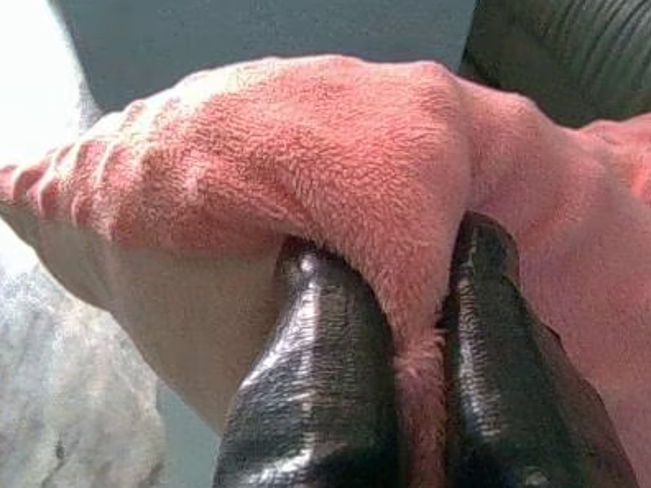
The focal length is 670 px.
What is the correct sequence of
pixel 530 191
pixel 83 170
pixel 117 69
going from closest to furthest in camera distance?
pixel 530 191 < pixel 83 170 < pixel 117 69

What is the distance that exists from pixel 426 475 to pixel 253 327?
0.05 m

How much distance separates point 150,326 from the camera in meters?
0.13

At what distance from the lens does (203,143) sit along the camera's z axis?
0.10 meters

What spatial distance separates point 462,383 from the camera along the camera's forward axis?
0.208 feet

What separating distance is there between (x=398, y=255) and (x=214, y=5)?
20.27 inches

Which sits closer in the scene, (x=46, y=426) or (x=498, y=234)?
(x=498, y=234)

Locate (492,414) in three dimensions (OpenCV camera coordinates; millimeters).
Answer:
(15, 15, 60)

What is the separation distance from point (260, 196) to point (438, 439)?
0.04 m

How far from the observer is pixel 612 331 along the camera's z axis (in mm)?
106

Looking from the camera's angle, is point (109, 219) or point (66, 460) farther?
point (66, 460)

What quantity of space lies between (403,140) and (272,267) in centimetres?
2.5

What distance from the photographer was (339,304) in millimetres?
71

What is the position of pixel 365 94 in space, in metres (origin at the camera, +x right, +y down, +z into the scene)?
(0.006, -0.022, 0.098)

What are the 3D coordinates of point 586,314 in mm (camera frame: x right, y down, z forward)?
(42, 12, 107)

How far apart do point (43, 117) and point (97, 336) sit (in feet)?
1.81

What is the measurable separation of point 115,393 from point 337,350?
0.97 metres

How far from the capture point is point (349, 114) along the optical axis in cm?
9.3

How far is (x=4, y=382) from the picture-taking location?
0.97 meters

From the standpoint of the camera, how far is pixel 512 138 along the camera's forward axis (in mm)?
110

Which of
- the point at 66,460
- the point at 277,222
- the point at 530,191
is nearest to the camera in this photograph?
the point at 277,222

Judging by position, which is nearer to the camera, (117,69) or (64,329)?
(117,69)

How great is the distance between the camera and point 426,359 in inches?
2.72
